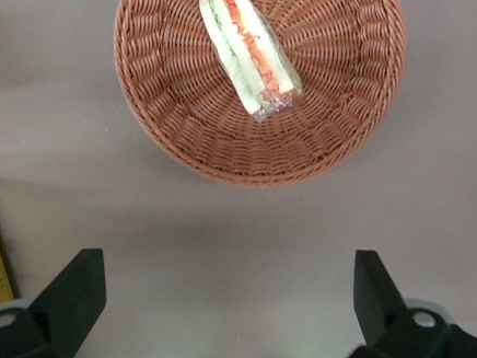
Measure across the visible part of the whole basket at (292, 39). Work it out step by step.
Physical size: about 28.7 cm
Opposite edges: (115, 39), (404, 39)
Size in the image = 404 - 115 = 289 px
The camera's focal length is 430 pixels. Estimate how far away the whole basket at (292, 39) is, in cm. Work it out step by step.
Distance = focal length * physical size / size in the image = 430 * 28.7 / 289 = 42.7 cm
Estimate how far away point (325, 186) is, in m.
0.532
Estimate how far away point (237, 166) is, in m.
0.476
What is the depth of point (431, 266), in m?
0.567
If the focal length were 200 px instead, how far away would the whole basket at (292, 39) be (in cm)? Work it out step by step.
Distance = focal length * physical size / size in the image = 200 * 28.7 / 289 = 19.9 cm
